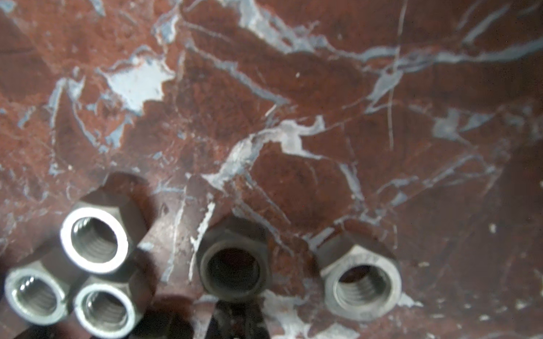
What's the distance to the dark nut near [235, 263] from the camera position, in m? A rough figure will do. 0.09
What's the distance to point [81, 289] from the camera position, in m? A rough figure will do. 0.08
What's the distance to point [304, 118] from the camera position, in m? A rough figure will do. 0.08
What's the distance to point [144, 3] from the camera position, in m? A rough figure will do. 0.07
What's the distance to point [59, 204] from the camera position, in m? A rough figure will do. 0.08
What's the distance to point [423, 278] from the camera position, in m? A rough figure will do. 0.10
